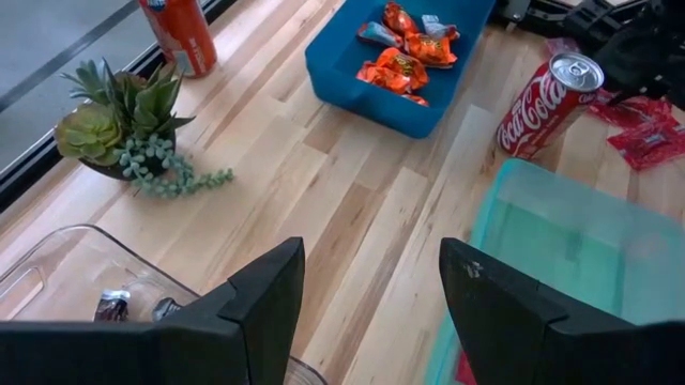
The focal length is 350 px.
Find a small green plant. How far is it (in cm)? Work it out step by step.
Position in the image: (141, 150)
Endpoints: (158, 196), (178, 155)
Apparent size = √((178 − 158)² + (196 − 155)²) = 46 px
Real size ≈ 5.1 cm
Distance from the camera = focal length × real size ÷ apparent size = 350 × 5.1 ÷ 46 = 38.8 cm
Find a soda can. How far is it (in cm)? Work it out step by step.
Position in the image: (558, 95)
Endpoints: (527, 86), (570, 124)
Apparent size = √((570 − 527)² + (124 − 86)²) = 57 px
Real size ≈ 6.2 cm
Distance from the camera = focal length × real size ÷ apparent size = 350 × 6.2 ÷ 57 = 38.1 cm
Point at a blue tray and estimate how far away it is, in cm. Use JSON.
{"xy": [336, 54], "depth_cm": 50.5}
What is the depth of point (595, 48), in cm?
45.9
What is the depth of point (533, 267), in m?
0.380
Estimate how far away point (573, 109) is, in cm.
35.5
